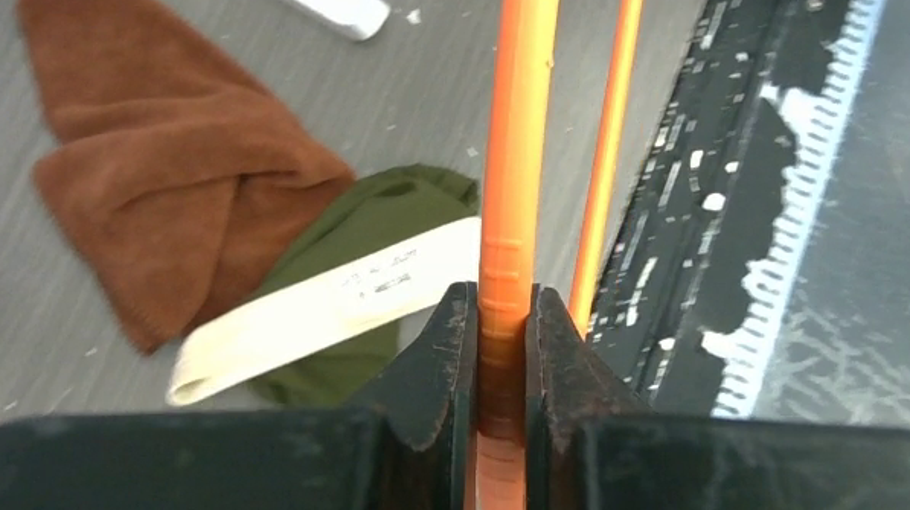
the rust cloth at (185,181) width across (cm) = 15
